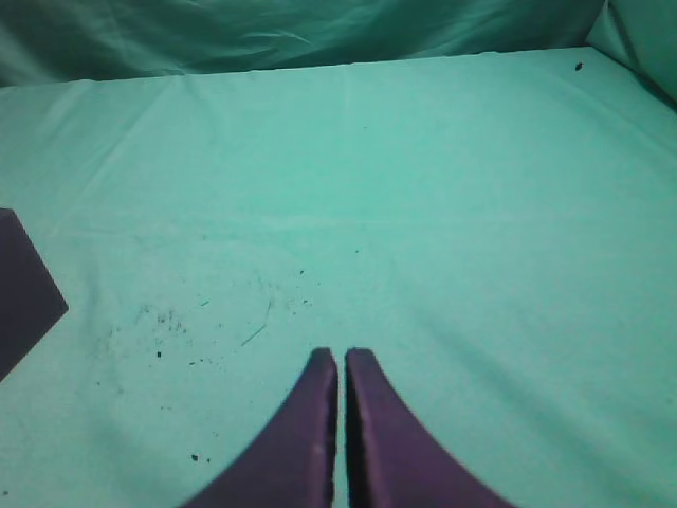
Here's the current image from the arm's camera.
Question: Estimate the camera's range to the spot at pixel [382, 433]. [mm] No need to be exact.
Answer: Around 81 millimeters.

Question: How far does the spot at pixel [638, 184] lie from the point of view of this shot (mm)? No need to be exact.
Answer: It's about 401 millimeters away.

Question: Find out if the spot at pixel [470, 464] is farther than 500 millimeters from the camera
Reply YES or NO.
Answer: NO.

